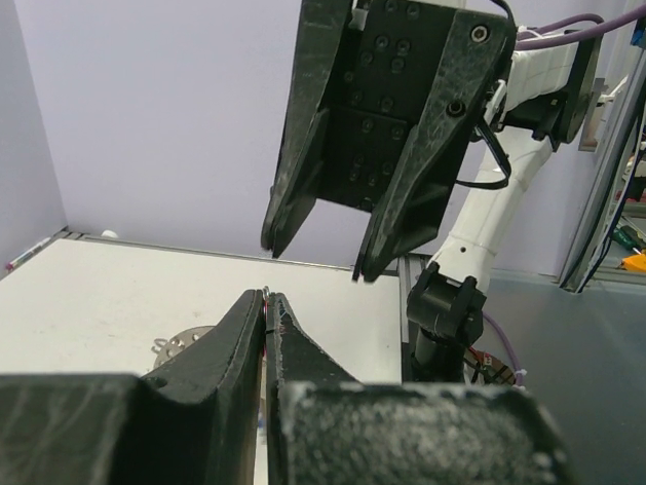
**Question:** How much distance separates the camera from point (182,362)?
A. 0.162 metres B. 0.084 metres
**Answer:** B

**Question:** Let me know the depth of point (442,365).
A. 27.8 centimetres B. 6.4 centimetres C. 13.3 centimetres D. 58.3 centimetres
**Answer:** D

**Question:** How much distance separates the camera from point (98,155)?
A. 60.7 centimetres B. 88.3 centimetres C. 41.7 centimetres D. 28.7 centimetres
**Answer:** B

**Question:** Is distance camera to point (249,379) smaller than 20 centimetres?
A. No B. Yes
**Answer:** B

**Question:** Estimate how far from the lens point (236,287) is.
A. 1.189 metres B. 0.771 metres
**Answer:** B

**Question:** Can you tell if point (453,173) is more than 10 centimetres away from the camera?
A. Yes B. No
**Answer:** A

